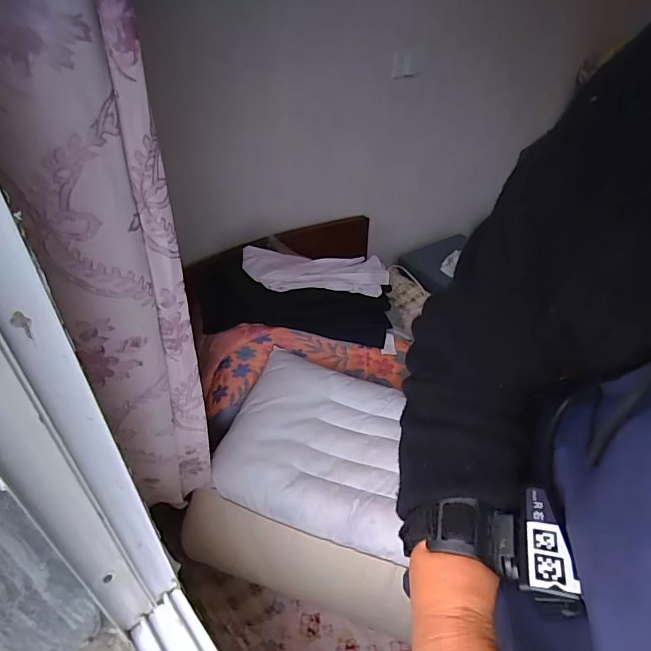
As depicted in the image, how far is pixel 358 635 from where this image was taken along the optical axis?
3.186ft

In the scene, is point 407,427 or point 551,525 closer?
point 551,525

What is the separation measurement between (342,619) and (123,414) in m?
0.735

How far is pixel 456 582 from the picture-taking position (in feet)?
0.798

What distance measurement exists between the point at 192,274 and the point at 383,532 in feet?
2.686

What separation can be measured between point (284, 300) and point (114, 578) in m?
0.846

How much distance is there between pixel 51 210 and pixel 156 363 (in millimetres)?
235

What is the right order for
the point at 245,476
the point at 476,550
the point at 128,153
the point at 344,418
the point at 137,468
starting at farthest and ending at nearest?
the point at 344,418
the point at 245,476
the point at 137,468
the point at 128,153
the point at 476,550

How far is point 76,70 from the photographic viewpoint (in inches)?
13.22

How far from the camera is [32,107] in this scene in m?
0.334

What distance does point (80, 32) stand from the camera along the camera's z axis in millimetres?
326

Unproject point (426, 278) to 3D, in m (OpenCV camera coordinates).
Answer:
(0.431, -0.201, 1.916)

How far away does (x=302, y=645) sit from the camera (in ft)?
3.130

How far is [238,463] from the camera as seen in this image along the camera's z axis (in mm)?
935

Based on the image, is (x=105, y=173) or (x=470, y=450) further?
(x=105, y=173)

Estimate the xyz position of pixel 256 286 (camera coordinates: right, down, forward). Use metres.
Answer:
(-0.187, -0.107, 1.217)

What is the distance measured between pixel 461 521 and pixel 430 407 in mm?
77

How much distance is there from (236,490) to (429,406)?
0.704 meters

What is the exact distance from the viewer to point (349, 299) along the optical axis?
1279 mm

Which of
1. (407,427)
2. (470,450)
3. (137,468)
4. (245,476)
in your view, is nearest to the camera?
(470,450)

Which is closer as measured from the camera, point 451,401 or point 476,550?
point 476,550

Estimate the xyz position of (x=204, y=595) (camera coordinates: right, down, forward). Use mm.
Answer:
(-266, 596, 993)

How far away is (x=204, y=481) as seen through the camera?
863mm
